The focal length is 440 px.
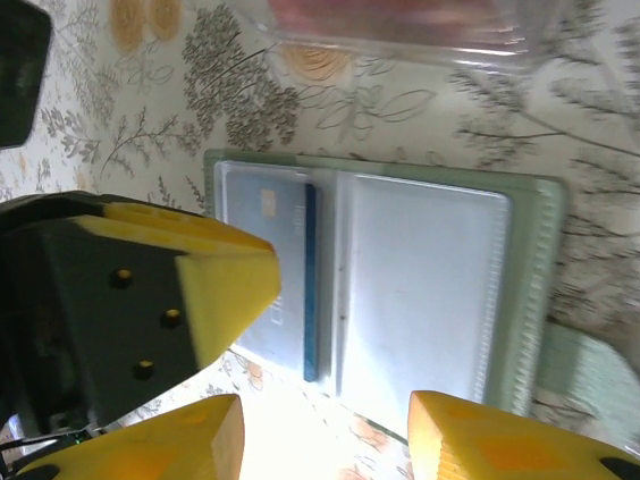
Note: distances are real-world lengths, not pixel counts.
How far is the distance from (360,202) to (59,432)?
0.386 ft

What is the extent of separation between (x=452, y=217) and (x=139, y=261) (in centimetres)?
9.1

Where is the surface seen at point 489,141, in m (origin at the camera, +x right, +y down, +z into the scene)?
(0.050, -0.029, 0.131)

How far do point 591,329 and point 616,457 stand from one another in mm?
68

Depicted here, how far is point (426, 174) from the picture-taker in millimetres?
144

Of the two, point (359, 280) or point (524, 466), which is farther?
point (359, 280)

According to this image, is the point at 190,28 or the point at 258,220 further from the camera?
the point at 190,28

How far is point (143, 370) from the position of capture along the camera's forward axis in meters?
0.125

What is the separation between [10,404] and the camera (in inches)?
4.95

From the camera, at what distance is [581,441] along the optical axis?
6.7 centimetres

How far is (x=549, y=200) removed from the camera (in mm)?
119

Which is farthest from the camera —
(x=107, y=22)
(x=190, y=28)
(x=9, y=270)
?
(x=107, y=22)

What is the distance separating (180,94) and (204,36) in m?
0.035

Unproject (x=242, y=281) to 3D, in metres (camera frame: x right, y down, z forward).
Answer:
(-0.024, 0.013, 0.136)

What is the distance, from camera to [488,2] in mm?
108

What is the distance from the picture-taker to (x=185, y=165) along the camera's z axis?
0.239m

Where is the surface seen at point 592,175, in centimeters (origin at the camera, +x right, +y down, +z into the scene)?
(7.1, -1.7, 11.5)

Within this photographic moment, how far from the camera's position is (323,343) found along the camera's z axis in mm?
180

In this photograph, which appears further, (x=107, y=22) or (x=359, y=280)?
(x=107, y=22)

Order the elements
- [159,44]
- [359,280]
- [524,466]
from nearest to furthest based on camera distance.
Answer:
[524,466] < [359,280] < [159,44]

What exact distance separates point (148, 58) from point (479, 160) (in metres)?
0.196

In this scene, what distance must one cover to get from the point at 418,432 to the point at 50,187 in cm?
40.5

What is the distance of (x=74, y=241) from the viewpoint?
0.373 feet
